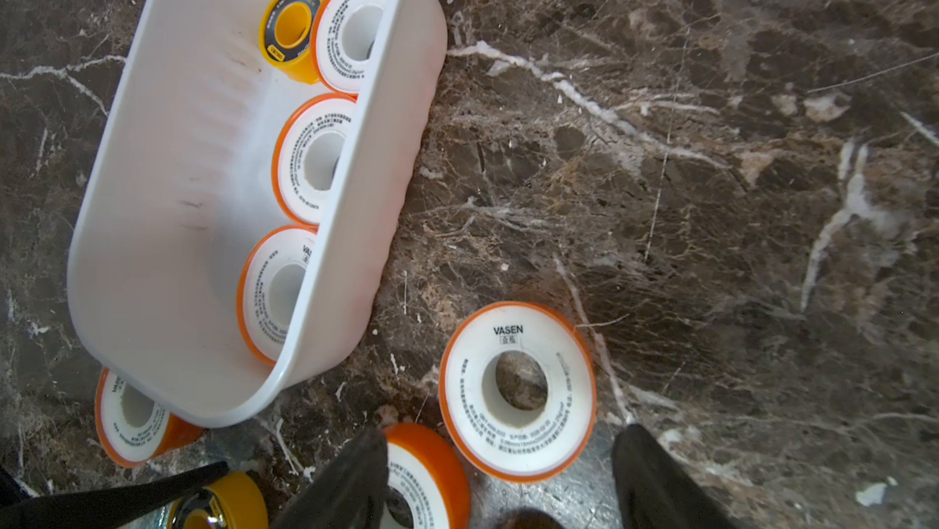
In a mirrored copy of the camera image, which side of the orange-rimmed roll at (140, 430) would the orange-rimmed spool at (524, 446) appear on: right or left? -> left
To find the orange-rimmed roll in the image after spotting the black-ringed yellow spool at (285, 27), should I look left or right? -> left
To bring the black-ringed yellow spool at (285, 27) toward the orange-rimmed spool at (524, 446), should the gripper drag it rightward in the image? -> yes
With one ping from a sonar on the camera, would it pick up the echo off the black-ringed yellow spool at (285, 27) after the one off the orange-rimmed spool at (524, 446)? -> yes
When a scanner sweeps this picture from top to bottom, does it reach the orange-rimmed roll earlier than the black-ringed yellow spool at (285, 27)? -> no
